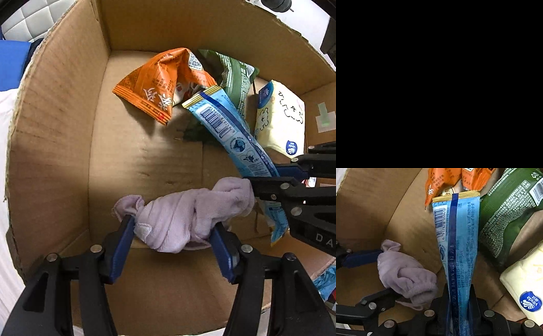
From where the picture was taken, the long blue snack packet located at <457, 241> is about 3.6 in away.
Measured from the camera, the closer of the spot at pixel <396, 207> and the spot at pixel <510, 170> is the spot at pixel <510, 170>.
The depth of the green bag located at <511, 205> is 3.1 in.
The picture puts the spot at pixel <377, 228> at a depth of 7.4 in.
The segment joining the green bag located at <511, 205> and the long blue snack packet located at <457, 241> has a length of 1.9 in.
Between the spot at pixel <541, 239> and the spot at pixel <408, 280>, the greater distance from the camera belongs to the spot at pixel <408, 280>.
